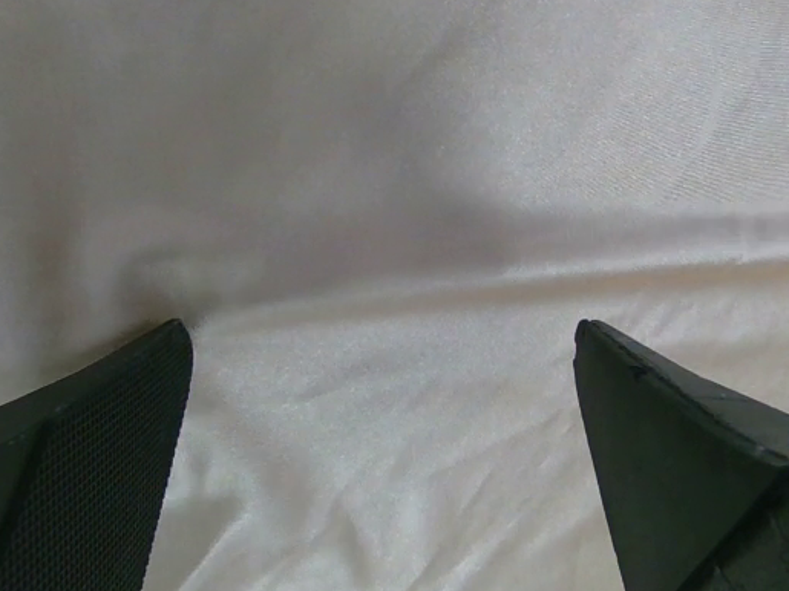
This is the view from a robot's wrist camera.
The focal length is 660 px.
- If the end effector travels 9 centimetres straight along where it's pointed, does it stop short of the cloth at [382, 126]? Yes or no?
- No
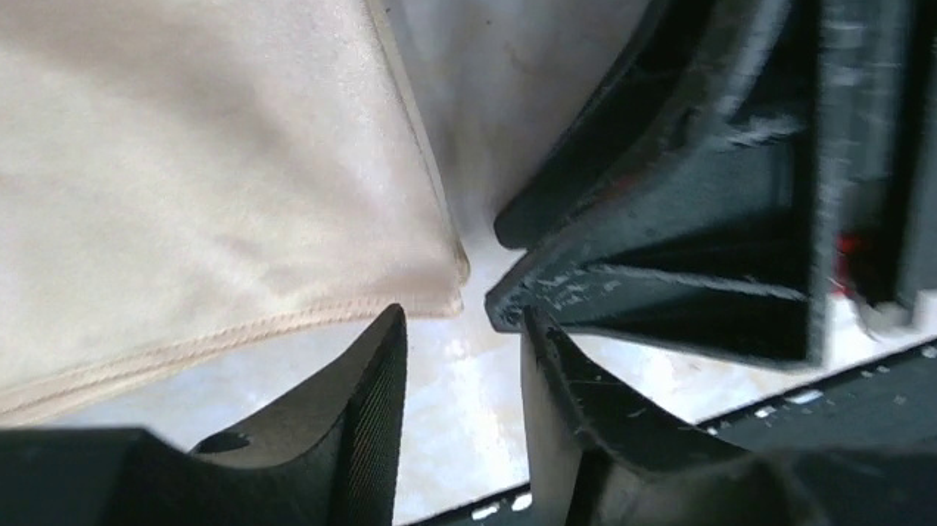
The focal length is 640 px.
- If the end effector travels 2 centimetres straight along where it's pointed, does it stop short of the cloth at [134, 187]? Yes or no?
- Yes
